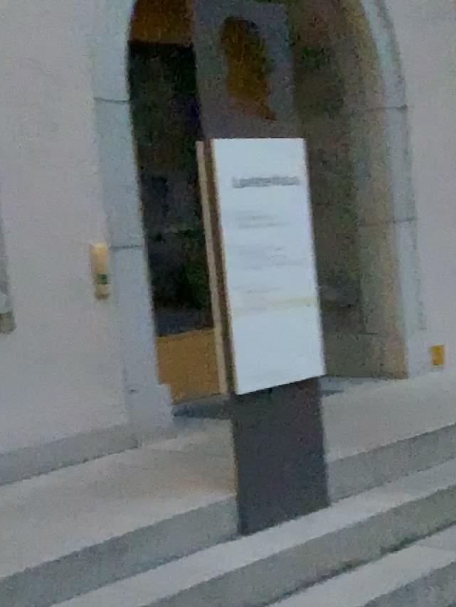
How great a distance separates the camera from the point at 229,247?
425 centimetres

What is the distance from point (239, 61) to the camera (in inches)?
171

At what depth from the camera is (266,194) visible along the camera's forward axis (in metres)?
4.37

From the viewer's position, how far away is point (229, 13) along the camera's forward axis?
4311 mm

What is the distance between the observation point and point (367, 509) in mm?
4399

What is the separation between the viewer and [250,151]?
4.33 meters

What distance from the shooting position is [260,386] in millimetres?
4312

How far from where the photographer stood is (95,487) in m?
4.60

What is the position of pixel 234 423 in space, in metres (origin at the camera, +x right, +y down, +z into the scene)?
(0.02, 0.46, 4.31)

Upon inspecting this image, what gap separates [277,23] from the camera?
4.51m
